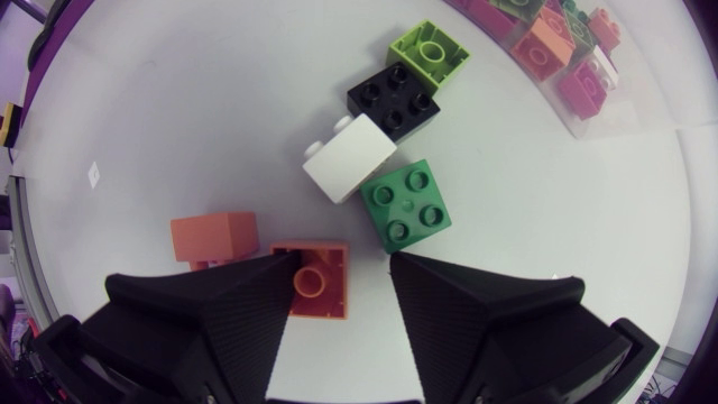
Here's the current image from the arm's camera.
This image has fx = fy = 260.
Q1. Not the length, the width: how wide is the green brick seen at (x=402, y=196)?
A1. about 0.031m

